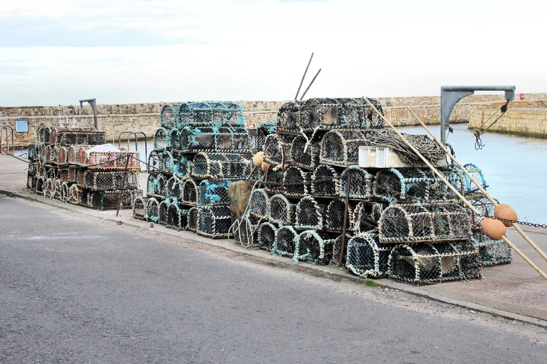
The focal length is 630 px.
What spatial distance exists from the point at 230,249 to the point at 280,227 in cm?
115

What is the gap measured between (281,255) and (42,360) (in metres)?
4.87

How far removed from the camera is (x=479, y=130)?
11.4 meters

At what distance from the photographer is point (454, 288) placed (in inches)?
309

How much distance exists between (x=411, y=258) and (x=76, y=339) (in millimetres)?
4095

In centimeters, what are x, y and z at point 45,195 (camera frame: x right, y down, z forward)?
(-651, 38, 1804)

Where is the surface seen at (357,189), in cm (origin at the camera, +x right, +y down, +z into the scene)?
(117, 10, 885)

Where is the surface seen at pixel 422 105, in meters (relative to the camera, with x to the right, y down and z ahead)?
(12.53, -6.45, 53.34)

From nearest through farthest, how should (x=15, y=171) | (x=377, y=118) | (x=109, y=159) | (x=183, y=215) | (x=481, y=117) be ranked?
(x=377, y=118), (x=183, y=215), (x=109, y=159), (x=15, y=171), (x=481, y=117)

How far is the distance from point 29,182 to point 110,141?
28.4 meters

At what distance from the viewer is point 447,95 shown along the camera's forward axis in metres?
10.7

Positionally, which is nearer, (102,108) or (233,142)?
(233,142)

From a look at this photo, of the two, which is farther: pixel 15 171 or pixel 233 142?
pixel 15 171

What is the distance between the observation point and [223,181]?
1188 centimetres

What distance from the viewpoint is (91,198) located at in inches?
620

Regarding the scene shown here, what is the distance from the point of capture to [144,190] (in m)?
19.3

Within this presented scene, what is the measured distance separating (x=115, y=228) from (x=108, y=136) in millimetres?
35924

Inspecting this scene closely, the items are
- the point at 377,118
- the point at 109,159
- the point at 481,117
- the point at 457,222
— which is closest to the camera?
the point at 457,222

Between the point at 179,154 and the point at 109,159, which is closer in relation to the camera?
the point at 179,154

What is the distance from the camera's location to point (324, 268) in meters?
8.90

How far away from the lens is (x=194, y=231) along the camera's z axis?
40.0ft

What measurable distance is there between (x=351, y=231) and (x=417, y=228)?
1186mm

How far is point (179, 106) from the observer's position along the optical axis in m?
12.7
